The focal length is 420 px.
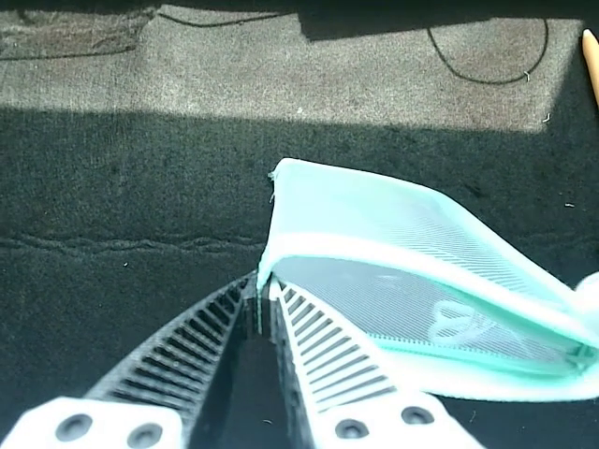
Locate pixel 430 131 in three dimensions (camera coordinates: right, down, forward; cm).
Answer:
(9.3, -6.7, 30.3)

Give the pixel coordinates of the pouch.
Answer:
[421, 282]

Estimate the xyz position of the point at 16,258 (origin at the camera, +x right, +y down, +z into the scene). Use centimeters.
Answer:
(-20.3, 2.4, 30.3)

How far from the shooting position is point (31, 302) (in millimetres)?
300

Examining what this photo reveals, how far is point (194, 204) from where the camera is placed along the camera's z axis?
0.998 ft

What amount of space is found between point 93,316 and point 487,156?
0.300 meters

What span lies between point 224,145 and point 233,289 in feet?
0.640

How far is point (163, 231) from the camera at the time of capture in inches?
11.94

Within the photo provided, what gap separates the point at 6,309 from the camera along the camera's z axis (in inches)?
11.80

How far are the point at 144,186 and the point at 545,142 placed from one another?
0.287 meters

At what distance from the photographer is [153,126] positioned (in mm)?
311

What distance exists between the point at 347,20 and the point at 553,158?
0.583ft

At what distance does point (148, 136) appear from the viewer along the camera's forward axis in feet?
1.019

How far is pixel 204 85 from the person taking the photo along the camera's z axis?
0.313 metres

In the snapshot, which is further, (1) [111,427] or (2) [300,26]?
(2) [300,26]

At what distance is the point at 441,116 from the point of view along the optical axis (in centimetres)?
30.4

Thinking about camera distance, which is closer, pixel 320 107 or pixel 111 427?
pixel 111 427

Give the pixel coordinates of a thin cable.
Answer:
(488, 82)
